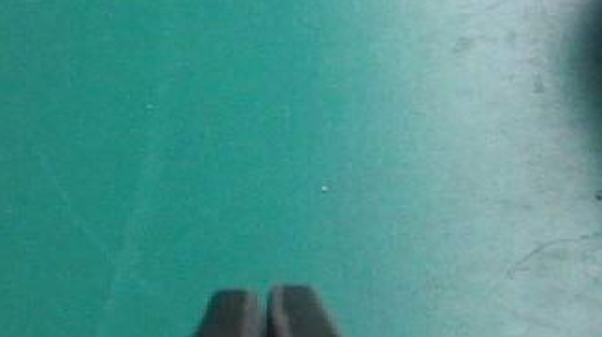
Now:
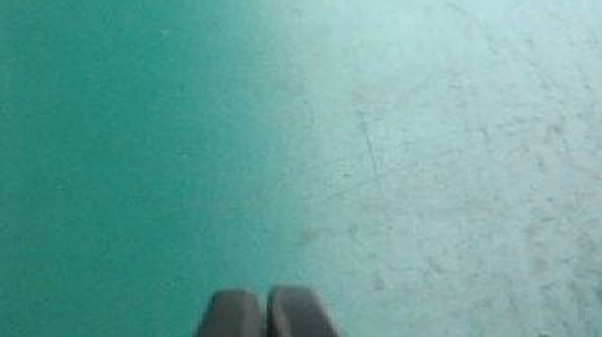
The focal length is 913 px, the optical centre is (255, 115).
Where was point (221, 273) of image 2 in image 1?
[380, 79]
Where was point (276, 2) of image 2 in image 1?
out of view
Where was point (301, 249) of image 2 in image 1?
[459, 55]
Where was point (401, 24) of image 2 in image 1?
out of view
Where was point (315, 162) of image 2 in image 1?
out of view
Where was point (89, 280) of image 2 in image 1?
[253, 82]
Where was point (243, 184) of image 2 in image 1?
out of view
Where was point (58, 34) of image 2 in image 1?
out of view
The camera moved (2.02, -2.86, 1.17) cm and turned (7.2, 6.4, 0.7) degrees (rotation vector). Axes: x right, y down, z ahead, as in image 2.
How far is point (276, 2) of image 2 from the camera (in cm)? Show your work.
In image 1: out of view, so can't triangulate
Estimated depth ≈ 41.8 cm
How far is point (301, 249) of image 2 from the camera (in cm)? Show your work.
In image 1: (459, 55)
Lens distortion: small
Corrected for the turn = (459, 55) rotated by (-7.2, -6.4, -0.7) degrees = (354, 168)
Shift in y = 168 - 249 = -81 px
Pixels from centre = 168 - 115 = 53 px
Depth = (focal length × move down - pixels from centre × move ahead) / shift = (913 × (-2.86) - 53 × 1.17) / (-81) = (-2611.18 - 62.01) / (-81) = -2673.19 / (-81) = 33.0 cm
